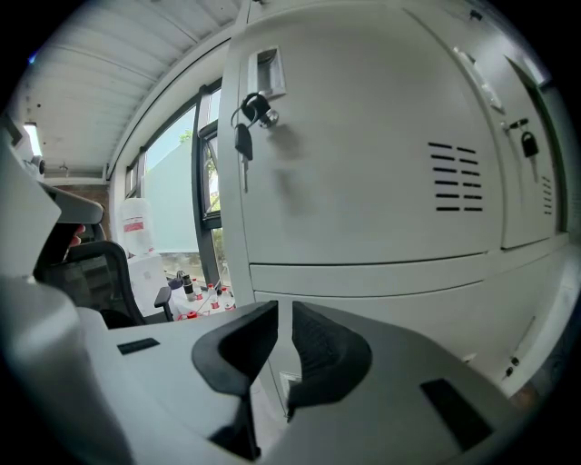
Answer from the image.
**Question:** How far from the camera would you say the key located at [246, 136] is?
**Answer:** 8.4 cm

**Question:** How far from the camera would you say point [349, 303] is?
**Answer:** 10.9 cm

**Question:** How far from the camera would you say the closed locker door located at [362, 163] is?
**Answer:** 9.0 cm

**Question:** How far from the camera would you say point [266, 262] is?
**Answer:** 12.7 cm

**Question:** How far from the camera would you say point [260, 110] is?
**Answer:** 8.7 cm

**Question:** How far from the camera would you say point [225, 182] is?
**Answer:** 12.8 cm

